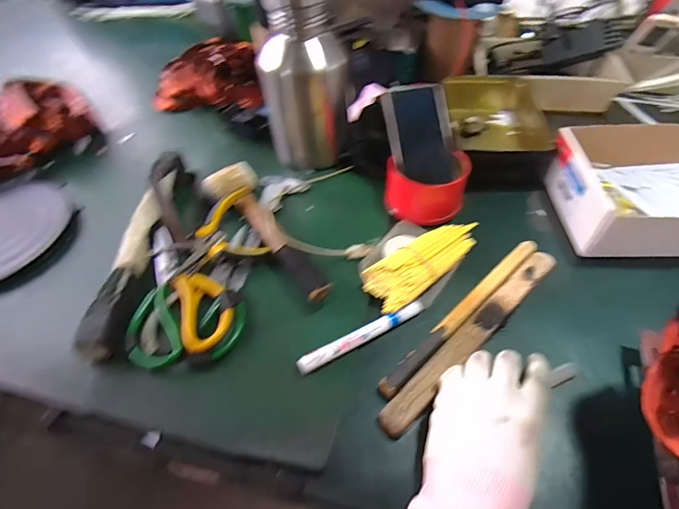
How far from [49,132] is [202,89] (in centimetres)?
26.9

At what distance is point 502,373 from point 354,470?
155 millimetres

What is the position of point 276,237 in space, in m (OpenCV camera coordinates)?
(-0.074, -0.021, 0.468)

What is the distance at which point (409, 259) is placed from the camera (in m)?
0.43

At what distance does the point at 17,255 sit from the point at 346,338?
475 millimetres

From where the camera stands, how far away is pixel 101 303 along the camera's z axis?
0.44 meters

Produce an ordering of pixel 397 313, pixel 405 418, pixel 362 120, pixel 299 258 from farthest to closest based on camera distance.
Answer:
pixel 362 120 > pixel 299 258 > pixel 397 313 > pixel 405 418

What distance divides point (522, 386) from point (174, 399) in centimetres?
32.8

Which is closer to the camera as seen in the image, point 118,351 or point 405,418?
point 405,418

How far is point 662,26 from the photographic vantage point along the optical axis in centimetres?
60.1

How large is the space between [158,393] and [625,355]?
482 millimetres

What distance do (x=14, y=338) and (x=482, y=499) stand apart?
519 mm

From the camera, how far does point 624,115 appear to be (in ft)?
2.22

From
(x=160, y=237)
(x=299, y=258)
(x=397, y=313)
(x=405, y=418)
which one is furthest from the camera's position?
(x=160, y=237)

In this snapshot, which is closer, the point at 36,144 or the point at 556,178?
the point at 556,178

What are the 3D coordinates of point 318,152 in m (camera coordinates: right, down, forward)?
(-0.031, -0.156, 0.586)

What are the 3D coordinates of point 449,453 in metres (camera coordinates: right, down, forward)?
(0.089, 0.159, 0.298)

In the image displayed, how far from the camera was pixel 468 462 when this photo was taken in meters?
0.28

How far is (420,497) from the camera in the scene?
0.29 m

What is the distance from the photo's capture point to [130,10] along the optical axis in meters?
1.14

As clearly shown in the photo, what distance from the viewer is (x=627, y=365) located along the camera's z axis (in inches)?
14.73

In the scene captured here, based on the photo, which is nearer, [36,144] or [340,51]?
[340,51]

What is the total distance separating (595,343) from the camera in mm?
394
